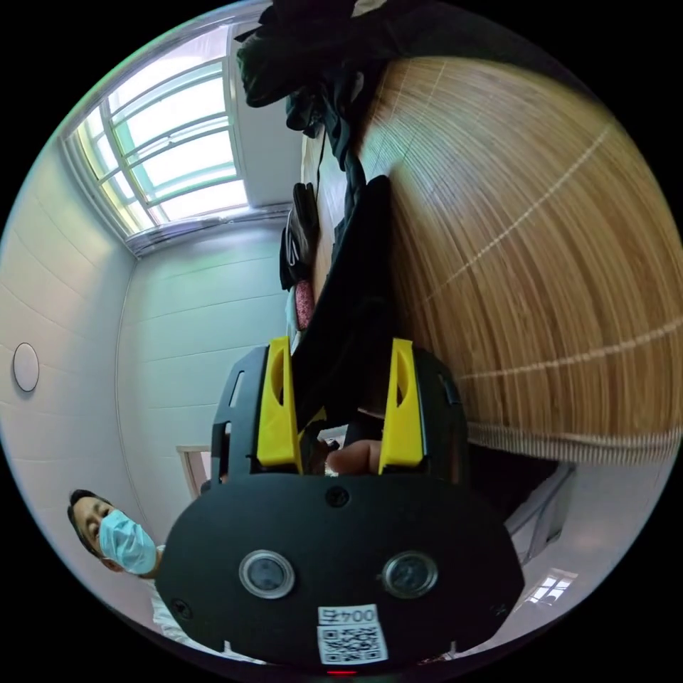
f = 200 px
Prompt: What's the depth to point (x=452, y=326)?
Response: About 0.14 m

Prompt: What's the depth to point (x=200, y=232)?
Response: About 2.19 m

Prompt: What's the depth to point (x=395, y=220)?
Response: About 0.20 m

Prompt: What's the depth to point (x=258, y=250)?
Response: About 2.28 m

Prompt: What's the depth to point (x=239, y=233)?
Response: About 2.29 m

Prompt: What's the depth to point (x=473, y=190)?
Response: About 0.09 m

